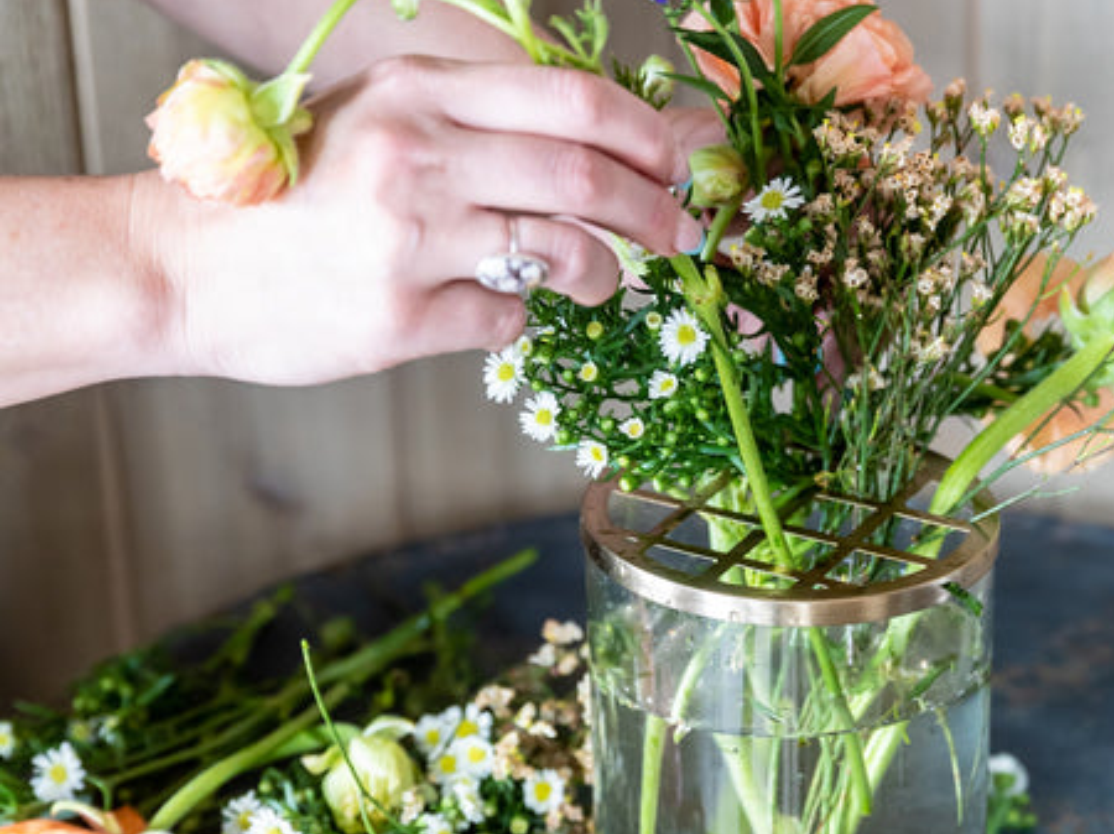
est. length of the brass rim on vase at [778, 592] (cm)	10.5
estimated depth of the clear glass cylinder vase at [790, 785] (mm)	799
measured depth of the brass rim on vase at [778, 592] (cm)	76.9
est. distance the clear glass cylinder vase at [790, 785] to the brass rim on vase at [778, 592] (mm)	61
